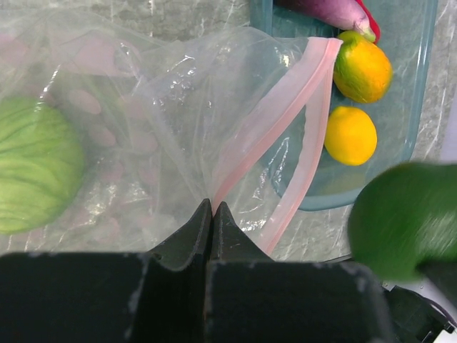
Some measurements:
State the distance between the gripper fingertips and the pale green round vegetable. Give it in centimeters. Return JSON.
=> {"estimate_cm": 16.2}
How far should the end effector advance along its axis to be level with the bag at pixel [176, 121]? Give it in centimeters. Return JSON.
=> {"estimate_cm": 16.1}
Is the lemon at pixel [351, 137] beyond where the jaws end up after a 10 cm advance along their pointing direction? Return JSON.
=> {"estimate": true}
